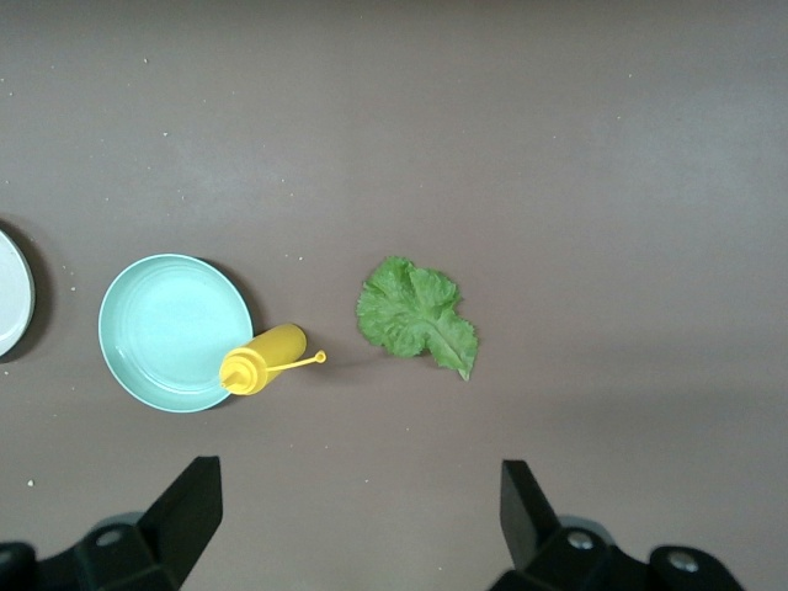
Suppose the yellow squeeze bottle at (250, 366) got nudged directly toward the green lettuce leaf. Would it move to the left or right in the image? Right
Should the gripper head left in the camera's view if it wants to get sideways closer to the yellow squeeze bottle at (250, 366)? Yes
